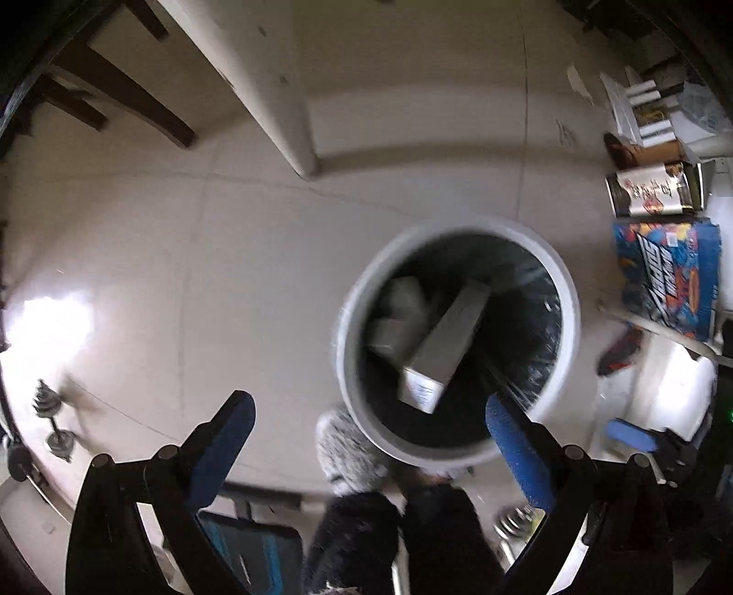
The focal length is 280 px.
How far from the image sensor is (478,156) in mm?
457

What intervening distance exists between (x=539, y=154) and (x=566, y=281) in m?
0.432

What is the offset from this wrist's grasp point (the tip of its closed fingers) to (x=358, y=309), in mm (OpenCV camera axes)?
(-7, -36, 92)

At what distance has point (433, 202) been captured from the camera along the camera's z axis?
468mm

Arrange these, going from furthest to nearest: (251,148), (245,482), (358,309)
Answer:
1. (245,482)
2. (251,148)
3. (358,309)

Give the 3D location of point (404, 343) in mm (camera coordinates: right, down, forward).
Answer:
(36, 32, 274)

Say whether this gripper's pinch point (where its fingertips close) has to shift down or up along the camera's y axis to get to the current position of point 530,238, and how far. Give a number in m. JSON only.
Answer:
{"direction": "up", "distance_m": 0.101}

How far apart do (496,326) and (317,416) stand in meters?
0.370

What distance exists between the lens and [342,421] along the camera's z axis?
1.555 ft

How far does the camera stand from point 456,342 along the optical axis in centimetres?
28.4

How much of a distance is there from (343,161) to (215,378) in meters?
0.482

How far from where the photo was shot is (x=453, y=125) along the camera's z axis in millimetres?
443

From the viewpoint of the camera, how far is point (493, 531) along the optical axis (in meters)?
0.625

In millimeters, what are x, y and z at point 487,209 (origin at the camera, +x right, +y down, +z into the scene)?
(228, -193, 476)

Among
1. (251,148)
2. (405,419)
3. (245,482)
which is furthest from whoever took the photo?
(245,482)

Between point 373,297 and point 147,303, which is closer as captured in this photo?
point 373,297

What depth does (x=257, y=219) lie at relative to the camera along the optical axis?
1.478 ft

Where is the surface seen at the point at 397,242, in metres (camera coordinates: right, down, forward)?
(0.024, -0.056, 0.223)

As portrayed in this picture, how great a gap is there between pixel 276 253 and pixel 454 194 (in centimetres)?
33.7

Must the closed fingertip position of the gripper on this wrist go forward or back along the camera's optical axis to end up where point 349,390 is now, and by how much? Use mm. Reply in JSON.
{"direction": "forward", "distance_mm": 96}

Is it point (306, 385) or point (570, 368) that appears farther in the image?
point (306, 385)

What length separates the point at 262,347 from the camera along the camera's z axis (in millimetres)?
489

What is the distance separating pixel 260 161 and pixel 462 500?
71.7cm

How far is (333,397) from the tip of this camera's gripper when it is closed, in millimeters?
411

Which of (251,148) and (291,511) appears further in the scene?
(291,511)

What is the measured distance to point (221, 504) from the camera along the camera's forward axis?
1.716 feet

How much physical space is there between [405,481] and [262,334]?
1.344 feet
